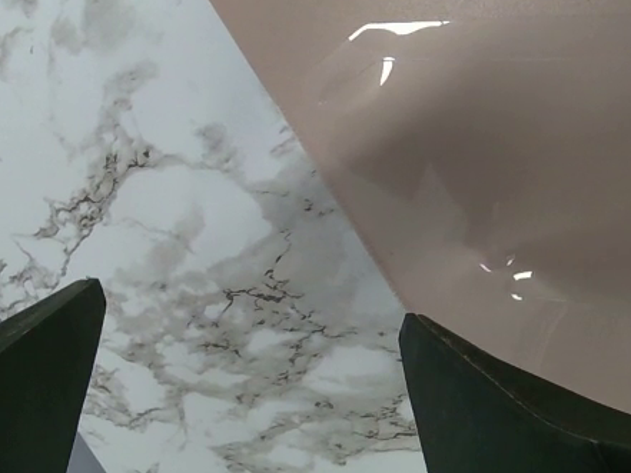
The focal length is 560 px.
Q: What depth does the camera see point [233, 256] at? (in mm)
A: 220 mm.
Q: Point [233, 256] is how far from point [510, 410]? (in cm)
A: 15.0 cm.
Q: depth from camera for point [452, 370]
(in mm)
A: 107 mm.
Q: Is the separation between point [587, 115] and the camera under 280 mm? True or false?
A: True.
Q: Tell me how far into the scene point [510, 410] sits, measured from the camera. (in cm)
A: 8.4 cm.
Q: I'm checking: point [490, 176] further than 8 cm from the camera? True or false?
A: True.
